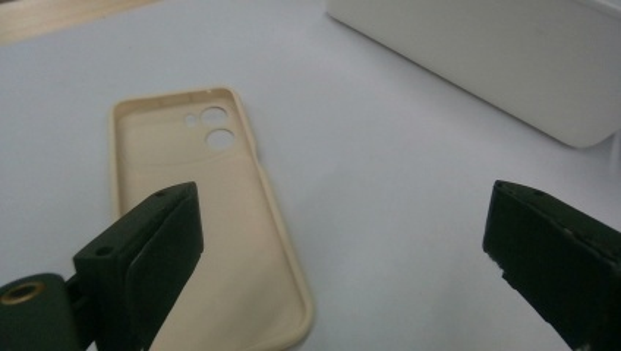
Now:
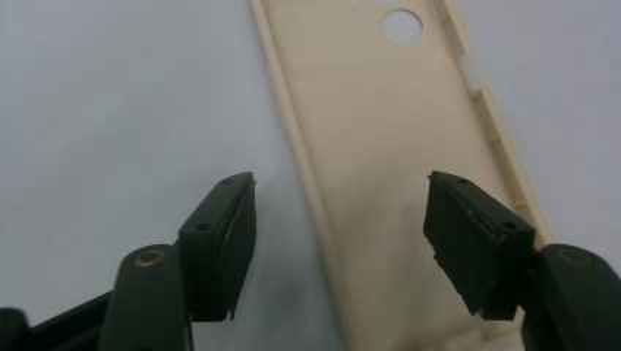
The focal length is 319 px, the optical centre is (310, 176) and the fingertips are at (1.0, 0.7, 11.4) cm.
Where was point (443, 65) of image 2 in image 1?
[244, 161]
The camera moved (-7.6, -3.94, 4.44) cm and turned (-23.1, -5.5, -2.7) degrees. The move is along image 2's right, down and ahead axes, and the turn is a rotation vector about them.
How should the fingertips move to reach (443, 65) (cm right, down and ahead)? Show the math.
Same point in image 1: (244, 161)
Lens distortion: small
Corrected for the turn = (244, 161) rotated by (23.1, 5.5, 2.7) degrees = (274, 20)
Parallax in x = 274 - 443 = -169 px
Pixels from centre = 274 - 310 = -36 px
Depth = (focal length * move right - pixels from centre * move ahead) / parallax = (319 * (-7.6) - (-36) * 4.44) / (-169) = (-2424.4 - (-159.84)) / (-169) = -2264.56 / (-169) = 13.4 cm
Right of the camera = (x - centre x) * depth / focal length = (443 - 310) * 13.4 / 319 = 5.6 cm
Down from the camera = (y - centre y) * depth / focal length = (65 - 176) * 13.4 / 319 = -4.7 cm
Offset = (right, down, depth) - fingertips = (5.6, -4.7, 13.4) - (1.0, 0.7, 11.4) = (4.6, -5.4, 2.0) cm
Between the fingers? no
